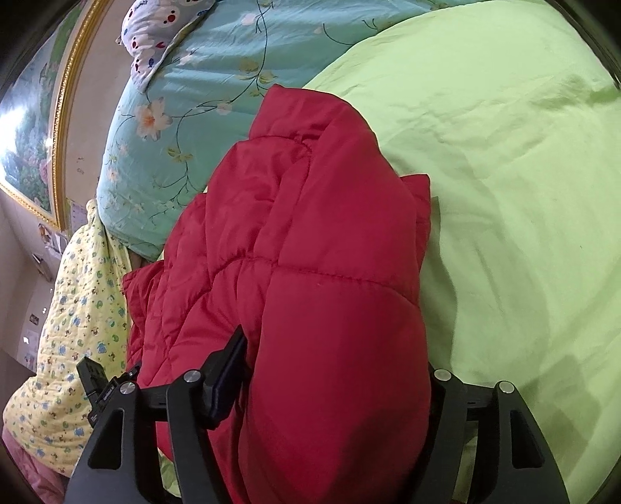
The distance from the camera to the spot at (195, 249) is 16.8 cm.
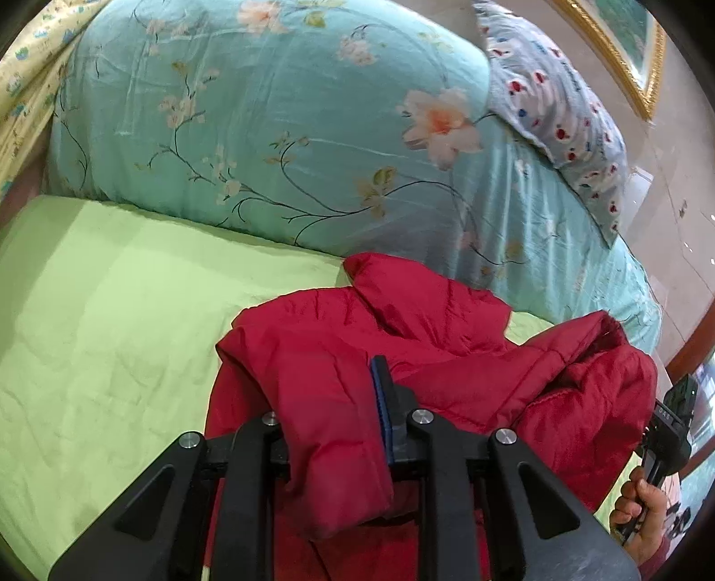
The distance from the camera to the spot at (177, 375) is 21.5 cm.
